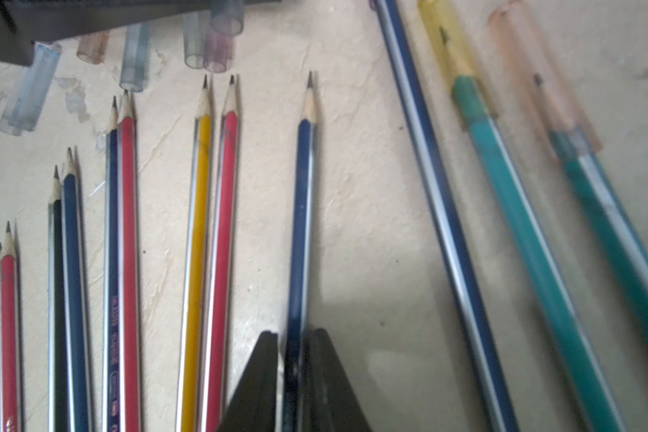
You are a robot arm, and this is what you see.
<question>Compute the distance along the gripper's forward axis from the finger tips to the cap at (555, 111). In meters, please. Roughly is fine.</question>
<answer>Around 0.02 meters</answer>
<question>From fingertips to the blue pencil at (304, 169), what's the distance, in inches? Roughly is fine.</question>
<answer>Around 2 inches</answer>
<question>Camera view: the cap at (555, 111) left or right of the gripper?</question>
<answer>Right</answer>
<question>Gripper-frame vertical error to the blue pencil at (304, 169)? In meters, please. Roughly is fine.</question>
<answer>Up: 0.05 meters</answer>
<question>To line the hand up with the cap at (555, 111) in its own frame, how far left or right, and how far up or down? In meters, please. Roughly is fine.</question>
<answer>Right: 0.08 meters, up: 0.07 meters</answer>
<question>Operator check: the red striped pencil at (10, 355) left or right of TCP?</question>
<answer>Left</answer>
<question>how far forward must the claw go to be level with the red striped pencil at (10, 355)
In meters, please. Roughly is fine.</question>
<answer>Around 0.03 meters</answer>
